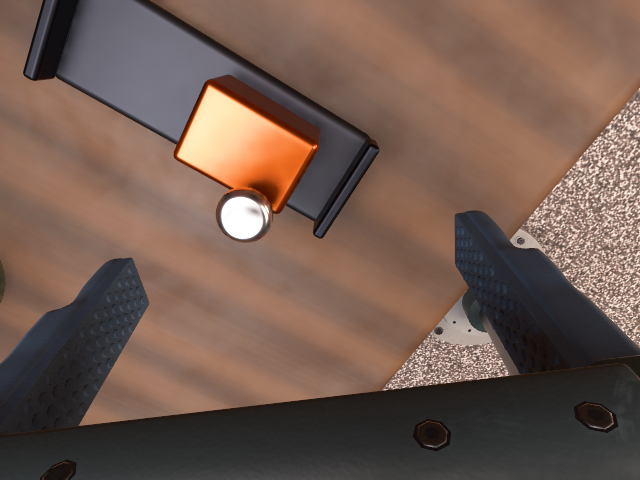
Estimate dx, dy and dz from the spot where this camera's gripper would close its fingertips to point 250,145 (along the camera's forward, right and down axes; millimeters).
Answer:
(19, -19, -44)

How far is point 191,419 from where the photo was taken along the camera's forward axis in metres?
0.06

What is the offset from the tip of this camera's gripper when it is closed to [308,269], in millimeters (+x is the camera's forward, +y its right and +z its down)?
(91, 2, 10)

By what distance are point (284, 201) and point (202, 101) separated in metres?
0.05

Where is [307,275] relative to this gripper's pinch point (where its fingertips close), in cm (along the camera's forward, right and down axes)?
(9.3, 0.2, 1.3)

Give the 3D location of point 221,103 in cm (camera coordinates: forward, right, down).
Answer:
(16.5, -3.7, -5.2)

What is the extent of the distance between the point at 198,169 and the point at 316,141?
4.9 cm

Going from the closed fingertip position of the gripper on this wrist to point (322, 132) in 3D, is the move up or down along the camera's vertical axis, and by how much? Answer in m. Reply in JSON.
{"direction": "up", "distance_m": 0.058}

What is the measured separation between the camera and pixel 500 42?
19.4 centimetres

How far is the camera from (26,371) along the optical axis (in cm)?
10.0

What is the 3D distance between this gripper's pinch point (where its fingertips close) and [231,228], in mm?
31

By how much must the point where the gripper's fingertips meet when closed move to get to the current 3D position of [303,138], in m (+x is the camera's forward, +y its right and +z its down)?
(0.018, 0.002, -0.047)

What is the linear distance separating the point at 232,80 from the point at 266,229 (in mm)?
67

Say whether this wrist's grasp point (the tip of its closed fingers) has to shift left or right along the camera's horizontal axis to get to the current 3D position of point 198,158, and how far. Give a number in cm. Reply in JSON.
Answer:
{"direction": "left", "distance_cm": 4.0}

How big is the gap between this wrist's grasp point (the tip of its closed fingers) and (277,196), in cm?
3.8

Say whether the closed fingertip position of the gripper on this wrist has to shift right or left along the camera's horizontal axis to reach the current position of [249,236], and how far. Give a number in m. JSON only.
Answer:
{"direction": "left", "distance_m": 0.018}

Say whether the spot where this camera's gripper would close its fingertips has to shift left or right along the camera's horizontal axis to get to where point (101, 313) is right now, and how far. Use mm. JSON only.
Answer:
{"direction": "left", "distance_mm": 55}

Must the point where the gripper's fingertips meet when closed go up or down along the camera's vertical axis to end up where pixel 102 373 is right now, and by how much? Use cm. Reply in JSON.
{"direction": "down", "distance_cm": 3.1}

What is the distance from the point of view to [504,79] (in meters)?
0.20

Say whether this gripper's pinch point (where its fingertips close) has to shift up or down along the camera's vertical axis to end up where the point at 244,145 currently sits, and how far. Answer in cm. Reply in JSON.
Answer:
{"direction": "up", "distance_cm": 4.4}
